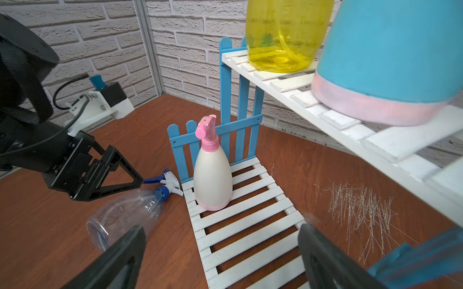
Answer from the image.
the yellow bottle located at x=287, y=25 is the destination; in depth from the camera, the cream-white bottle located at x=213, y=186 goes closer
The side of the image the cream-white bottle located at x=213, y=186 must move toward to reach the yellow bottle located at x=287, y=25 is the right.
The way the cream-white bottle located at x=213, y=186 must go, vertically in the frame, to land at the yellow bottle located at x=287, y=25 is up.
